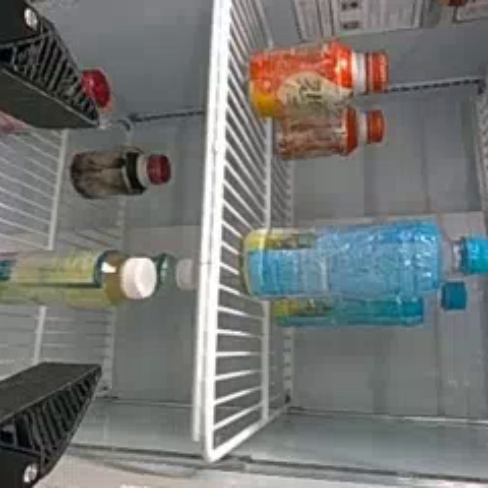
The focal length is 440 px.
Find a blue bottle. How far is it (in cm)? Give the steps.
Position in the image: (381, 261)
Opposite edges: (367, 227), (371, 298)
Apparent size = √((371 − 367)² + (298 − 227)²) = 71 px
True size ≈ 5.9 cm
Depth = focal length × true size ÷ apparent size = 440 × 5.9 ÷ 71 = 36.6 cm
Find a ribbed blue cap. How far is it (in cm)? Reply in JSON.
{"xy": [454, 293], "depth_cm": 45.8}
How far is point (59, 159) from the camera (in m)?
0.583
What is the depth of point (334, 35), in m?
0.549
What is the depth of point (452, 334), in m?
0.600
